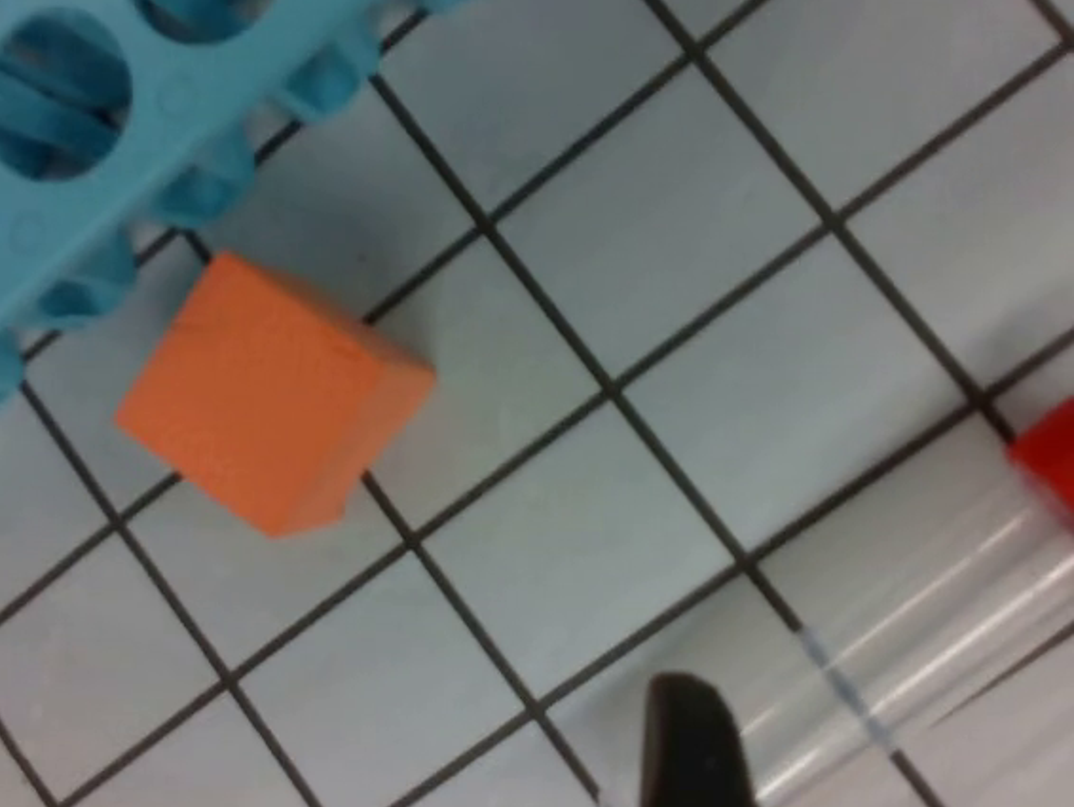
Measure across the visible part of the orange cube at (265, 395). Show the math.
Real size ~ 4.2 cm
Endpoints: (170, 331), (368, 465)
Apparent size = sqrt((368 - 170)**2 + (465 - 331)**2) = 239 px
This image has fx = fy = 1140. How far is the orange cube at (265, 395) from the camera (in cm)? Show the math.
Distance = focal length * real size / apparent size = 1140 * 4.2 / 239 = 20.0 cm
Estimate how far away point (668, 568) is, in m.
0.206
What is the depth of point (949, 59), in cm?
19.5
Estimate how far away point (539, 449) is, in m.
0.211
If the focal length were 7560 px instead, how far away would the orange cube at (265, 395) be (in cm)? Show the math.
Distance = focal length * real size / apparent size = 7560 * 4.2 / 239 = 132.9 cm
